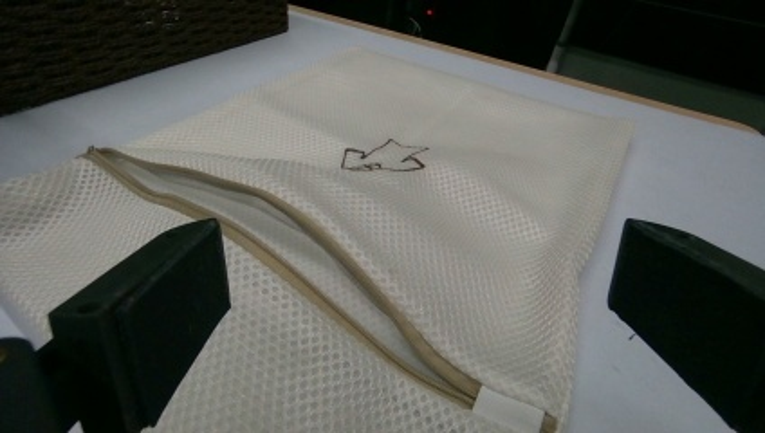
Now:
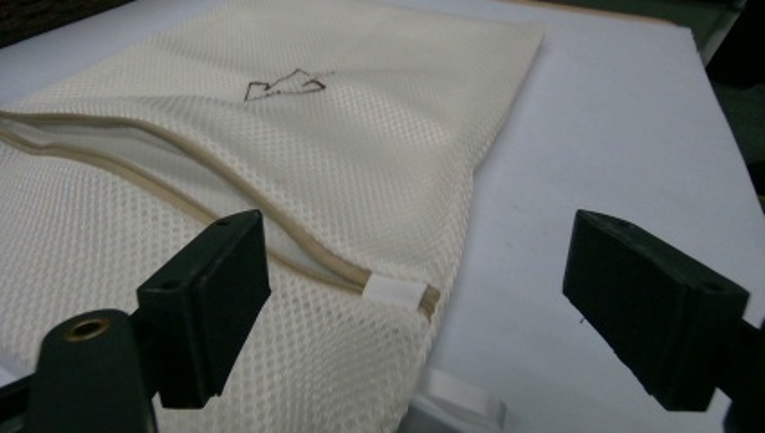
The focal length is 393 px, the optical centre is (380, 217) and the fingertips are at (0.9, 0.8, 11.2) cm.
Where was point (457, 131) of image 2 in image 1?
[556, 231]
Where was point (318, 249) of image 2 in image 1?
[427, 350]
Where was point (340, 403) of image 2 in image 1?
out of view
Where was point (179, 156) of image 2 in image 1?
[296, 231]
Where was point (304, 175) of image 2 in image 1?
[413, 266]
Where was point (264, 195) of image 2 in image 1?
[378, 285]
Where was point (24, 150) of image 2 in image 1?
[139, 195]
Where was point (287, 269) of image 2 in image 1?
[396, 368]
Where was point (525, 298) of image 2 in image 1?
out of view
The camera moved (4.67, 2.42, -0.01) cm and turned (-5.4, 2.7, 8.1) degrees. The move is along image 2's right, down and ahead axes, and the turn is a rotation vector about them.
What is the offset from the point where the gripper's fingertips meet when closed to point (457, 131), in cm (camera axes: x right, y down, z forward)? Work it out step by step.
Same point in image 1: (556, 231)
Lens distortion: small
Corrected for the turn = (556, 231) rotated by (5.4, -2.7, -8.1) degrees = (533, 171)
Shift in x = 533 - 457 = 76 px
Pixels from centre = 533 - 380 = 153 px
Depth = (focal length * move right - pixels from centre * move ahead) / shift = (393 * 4.67 - 153 * (-0.01)) / 76 = (1835.31 - (-1.53)) / 76 = 1836.84 / 76 = 24.2 cm
Right of the camera = (x - centre x) * depth / focal length = (457 - 380) * 24.2 / 393 = 4.7 cm
Down from the camera = (y - centre y) * depth / focal length = (131 - 217) * 24.2 / 393 = -5.3 cm
From the fingertips = (right, down, depth) - fingertips = (4.7, -5.3, 24.2) - (0.9, 0.8, 11.2) = (3.8, -6.1, 13.0) cm
Between the fingers? no
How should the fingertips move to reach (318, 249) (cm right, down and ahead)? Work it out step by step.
Same point in image 1: (427, 350)
Lens distortion: small
Corrected for the turn = (427, 350) rotated by (5.4, -2.7, -8.1) degrees = (422, 303)
Shift in x = 422 - 318 = 104 px
Pixels from centre = 422 - 380 = 42 px
Depth = (focal length * move right - pixels from centre * move ahead) / shift = (393 * 4.67 - 42 * (-0.01)) / 104 = (1835.31 - (-0.42)) / 104 = 1835.73 / 104 = 17.7 cm
Right of the camera = (x - centre x) * depth / focal length = (318 - 380) * 17.7 / 393 = -2.8 cm
Down from the camera = (y - centre y) * depth / focal length = (249 - 217) * 17.7 / 393 = 1.4 cm
From the fingertips = (right, down, depth) - fingertips = (-2.8, 1.4, 17.7) - (0.9, 0.8, 11.2) = (-3.7, 0.6, 6.5) cm
Between the fingers? no
